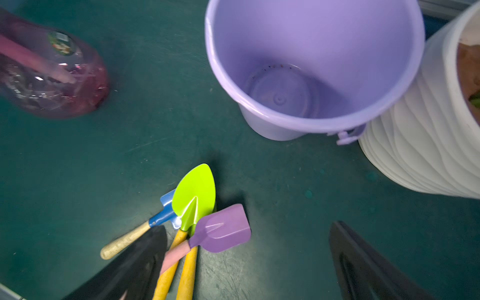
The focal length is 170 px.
Relative to where the hand is now, is the spray bottle at [52, 77] left or right? left
What's the distance from the claw tips to the small green sticker at [61, 42] in centimetres? Leave out the unit. 36.9
find the forward offset of the spray bottle at [52, 77] from the fingertips along the gripper's pointing direction
(Unit: centimetres) Leave out the unit. 20.7
State the up/down offset of the spray bottle at [52, 77] from the gripper's pointing line in the gripper's frame. (Unit: centimetres) up: 5.4
